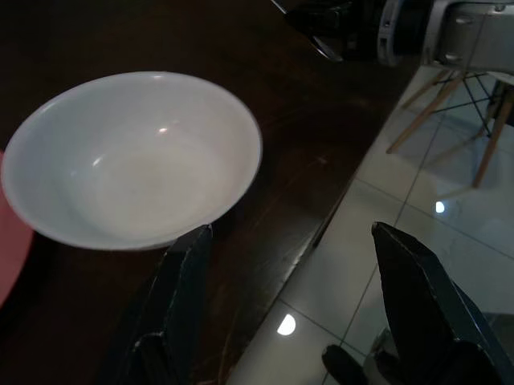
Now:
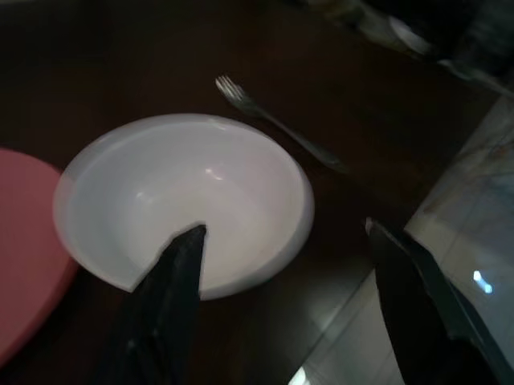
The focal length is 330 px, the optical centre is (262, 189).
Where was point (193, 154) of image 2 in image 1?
[139, 112]
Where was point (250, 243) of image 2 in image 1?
[212, 193]
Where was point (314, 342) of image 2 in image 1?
[287, 274]
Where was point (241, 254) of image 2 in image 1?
[205, 205]
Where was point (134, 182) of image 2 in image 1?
[80, 149]
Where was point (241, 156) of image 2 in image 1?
[190, 108]
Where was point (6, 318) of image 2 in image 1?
out of view
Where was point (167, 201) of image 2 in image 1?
[120, 165]
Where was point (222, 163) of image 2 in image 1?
[171, 117]
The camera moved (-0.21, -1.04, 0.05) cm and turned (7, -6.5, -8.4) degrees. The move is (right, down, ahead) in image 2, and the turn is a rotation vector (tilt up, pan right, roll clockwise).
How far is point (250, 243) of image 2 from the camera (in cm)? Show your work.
Same point in image 1: (212, 193)
Lens distortion: small
With the camera's turn undone = (212, 193) rotated by (-7, 6.5, 8.4) degrees = (246, 229)
Disparity in y = 229 - 243 = -14 px
Pixels from centre = 229 - 189 = 40 px
Depth = (focal length · move down - pixels from centre · move ahead) / disparity = (330 · (-1.04) - 40 · 0.05) / (-14) = (-343.2 - 2) / (-14) = -345.2 / (-14) = 24.7 cm
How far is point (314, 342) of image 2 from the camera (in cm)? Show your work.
Same point in image 1: (287, 274)
Lens distortion: small
With the camera's turn undone = (287, 274) rotated by (-7, 6.5, 8.4) degrees = (310, 326)
Disparity in y = 326 - 342 = -16 px
Pixels from centre = 326 - 189 = 137 px
Depth = (focal length · move down - pixels from centre · move ahead) / disparity = (330 · (-1.04) - 137 · 0.05) / (-16) = (-343.2 - 6.85) / (-16) = -350.05 / (-16) = 21.9 cm
